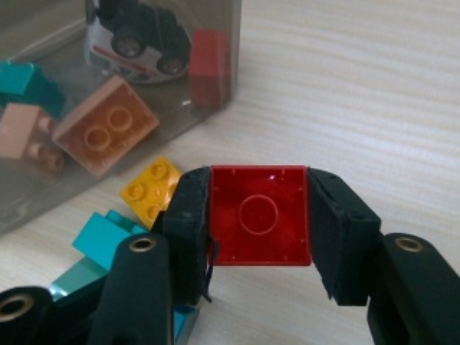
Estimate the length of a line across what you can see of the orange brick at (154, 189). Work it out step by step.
Actual size ≈ 3.1 cm
Endpoints: (134, 210), (175, 169)
Size in pixels = √((175 − 134)² + (210 − 169)²) = 58 px
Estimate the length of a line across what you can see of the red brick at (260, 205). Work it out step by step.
Actual size ≈ 2.9 cm
Endpoints: (260, 167), (260, 265)
Size in pixels = 265 − 167 = 98 px
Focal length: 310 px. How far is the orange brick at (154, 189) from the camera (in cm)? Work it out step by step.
Depth = focal length × actual size / size in pixels = 310 × 3.1 / 58 = 16.6 cm
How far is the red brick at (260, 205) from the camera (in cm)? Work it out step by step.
Depth = focal length × actual size / size in pixels = 310 × 2.9 / 98 = 9.2 cm
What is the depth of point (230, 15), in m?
0.131
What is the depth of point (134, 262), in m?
0.063
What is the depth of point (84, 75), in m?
0.217
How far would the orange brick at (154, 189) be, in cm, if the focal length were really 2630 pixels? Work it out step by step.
Depth = focal length × actual size / size in pixels = 2630 × 3.1 / 58 = 140.6 cm
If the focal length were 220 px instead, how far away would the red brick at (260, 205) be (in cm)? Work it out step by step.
Depth = focal length × actual size / size in pixels = 220 × 2.9 / 98 = 6.5 cm
